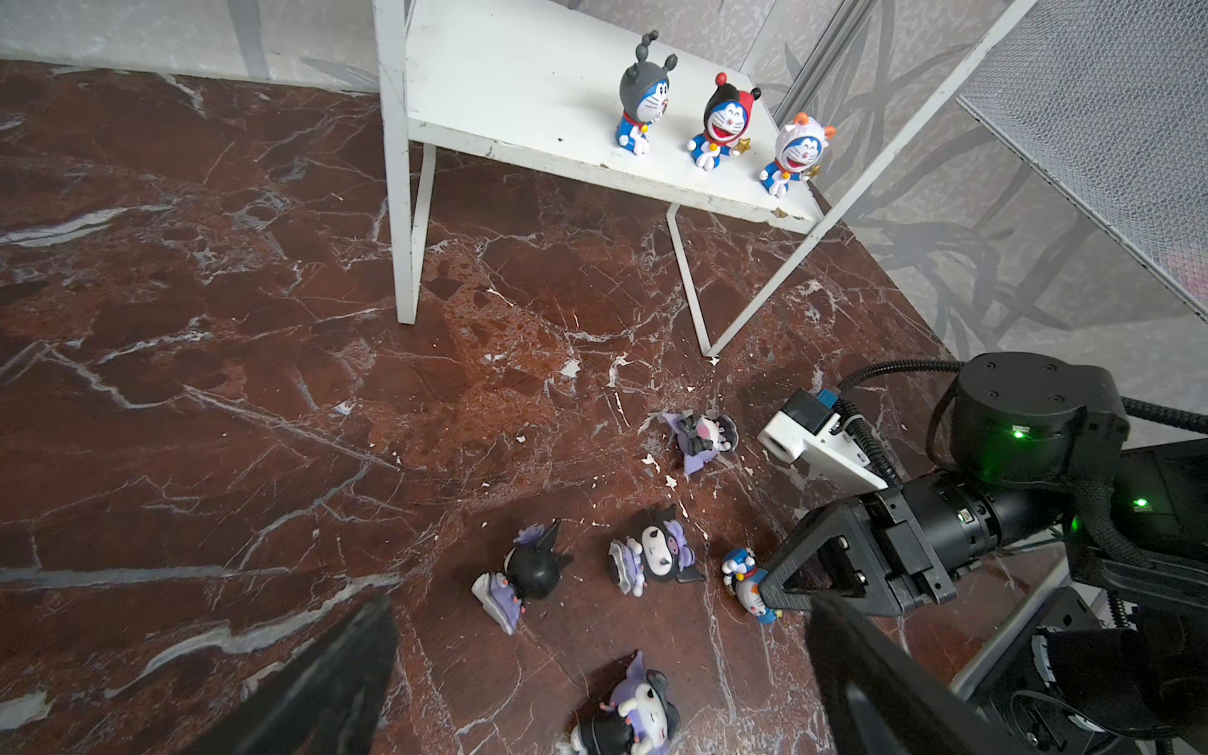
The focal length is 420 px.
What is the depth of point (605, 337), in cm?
40.6
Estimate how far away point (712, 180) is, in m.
0.29
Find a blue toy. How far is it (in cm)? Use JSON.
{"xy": [740, 575], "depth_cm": 31.4}
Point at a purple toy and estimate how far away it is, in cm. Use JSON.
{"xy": [635, 727], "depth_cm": 23.2}
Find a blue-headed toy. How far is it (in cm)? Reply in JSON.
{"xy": [643, 80], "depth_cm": 24.0}
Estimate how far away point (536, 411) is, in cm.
34.4
